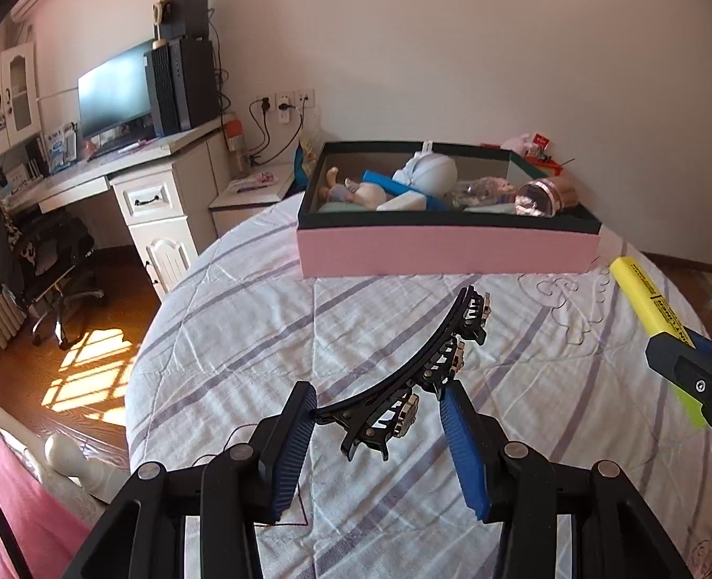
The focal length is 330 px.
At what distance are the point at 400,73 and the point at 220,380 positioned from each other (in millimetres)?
1362

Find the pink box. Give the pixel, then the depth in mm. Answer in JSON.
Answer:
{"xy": [446, 249], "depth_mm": 259}

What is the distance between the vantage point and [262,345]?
0.698 feet

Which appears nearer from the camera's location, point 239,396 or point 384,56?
point 239,396

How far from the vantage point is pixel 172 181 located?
2.918ft

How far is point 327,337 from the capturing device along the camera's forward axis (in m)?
0.220

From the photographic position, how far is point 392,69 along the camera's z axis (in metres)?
1.116

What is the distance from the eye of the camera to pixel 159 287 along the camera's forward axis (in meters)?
1.176

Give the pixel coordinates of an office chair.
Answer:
[40,254]

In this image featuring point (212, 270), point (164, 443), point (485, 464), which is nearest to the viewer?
point (485, 464)

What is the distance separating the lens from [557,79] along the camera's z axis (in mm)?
1037

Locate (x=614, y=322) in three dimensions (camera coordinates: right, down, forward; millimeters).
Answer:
(222, 26, 214)

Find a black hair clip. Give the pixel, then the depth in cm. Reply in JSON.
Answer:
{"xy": [414, 375], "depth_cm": 11.9}

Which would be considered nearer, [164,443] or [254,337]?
[164,443]

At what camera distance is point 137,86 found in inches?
38.29

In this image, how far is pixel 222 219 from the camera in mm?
1156

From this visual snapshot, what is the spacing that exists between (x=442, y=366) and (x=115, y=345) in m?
1.557

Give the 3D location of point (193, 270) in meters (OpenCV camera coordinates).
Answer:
(-0.160, -0.020, 0.291)

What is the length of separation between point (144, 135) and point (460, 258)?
4.693 feet

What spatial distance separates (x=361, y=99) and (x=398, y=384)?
4.511 feet

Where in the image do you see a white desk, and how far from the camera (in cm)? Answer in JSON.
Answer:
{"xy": [161, 191], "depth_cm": 90.7}
